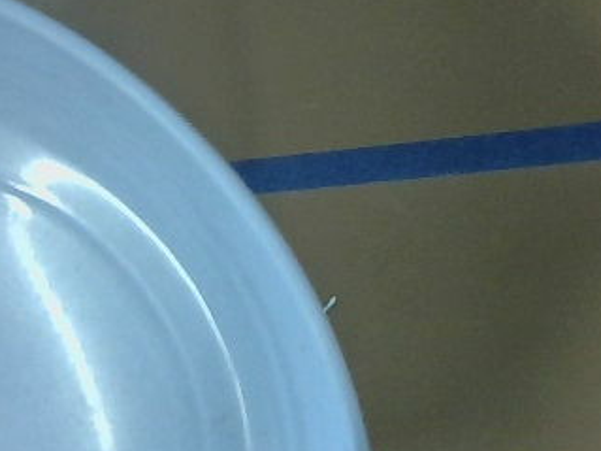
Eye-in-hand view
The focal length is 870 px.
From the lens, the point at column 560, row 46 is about 22.0 cm away.
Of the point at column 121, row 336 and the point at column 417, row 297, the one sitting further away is the point at column 417, row 297.
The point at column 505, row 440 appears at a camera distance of 24.0 cm.
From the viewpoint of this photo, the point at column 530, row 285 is 23.2 cm away.
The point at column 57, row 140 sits 18.9 cm from the camera.
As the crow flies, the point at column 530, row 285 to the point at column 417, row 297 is 3.0 cm.
